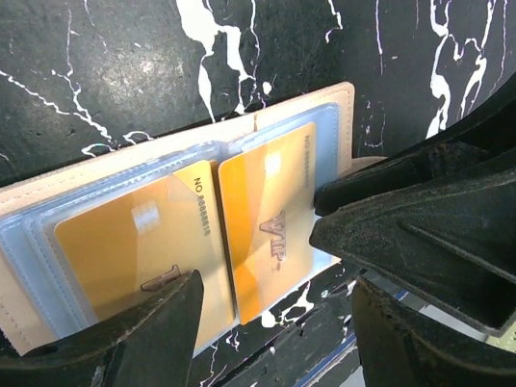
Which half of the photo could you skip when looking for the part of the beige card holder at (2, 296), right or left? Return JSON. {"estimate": "right"}
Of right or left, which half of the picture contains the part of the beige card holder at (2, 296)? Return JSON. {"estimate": "left"}
